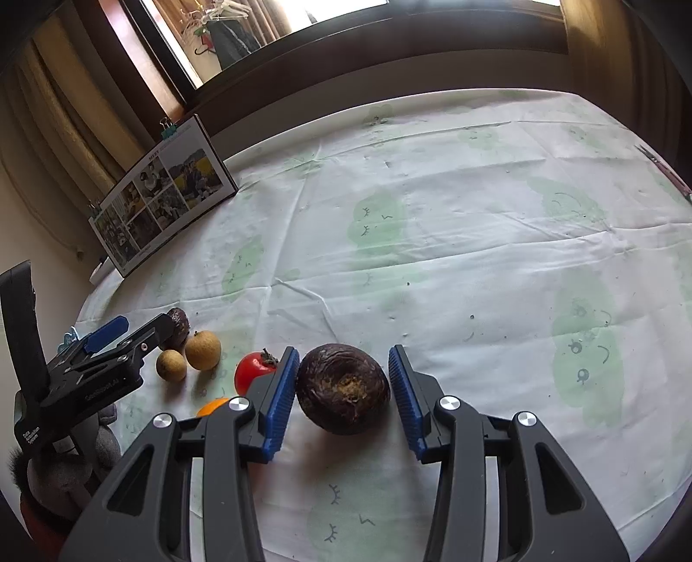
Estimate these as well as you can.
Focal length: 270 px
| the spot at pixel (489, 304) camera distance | 4.9in |
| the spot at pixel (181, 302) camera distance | 9.3in |
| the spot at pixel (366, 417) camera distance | 3.9in |
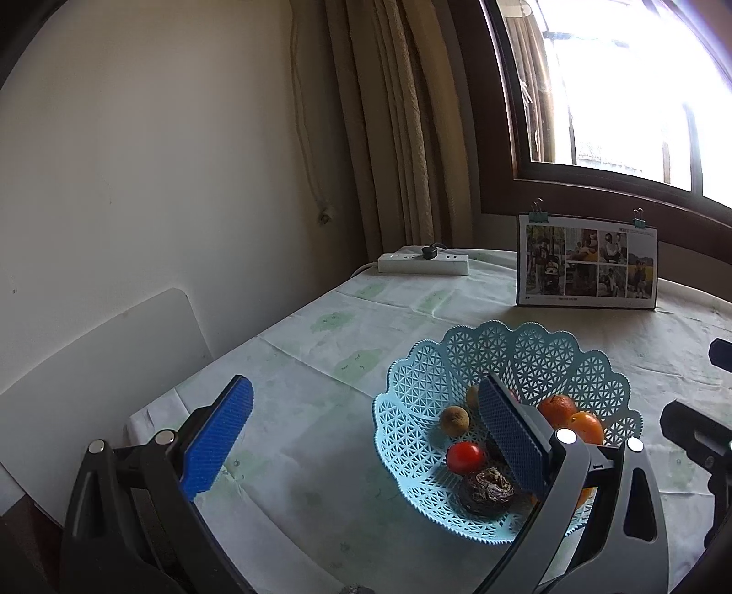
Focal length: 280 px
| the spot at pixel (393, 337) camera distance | 14.5in |
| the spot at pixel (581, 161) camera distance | 58.7in |
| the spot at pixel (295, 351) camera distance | 14.5in |
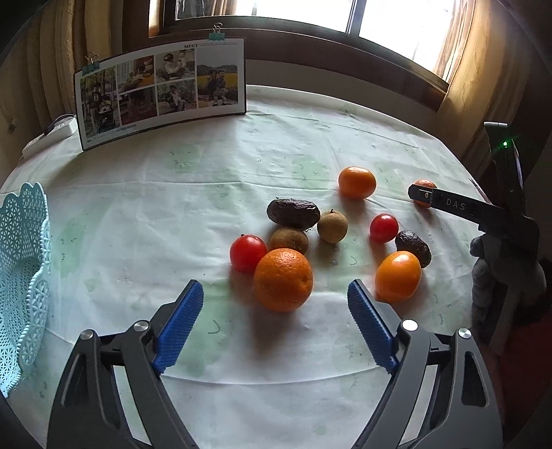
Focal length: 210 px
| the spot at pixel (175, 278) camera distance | 5.5in |
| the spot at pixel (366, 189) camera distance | 8.0in |
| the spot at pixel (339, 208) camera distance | 8.2in |
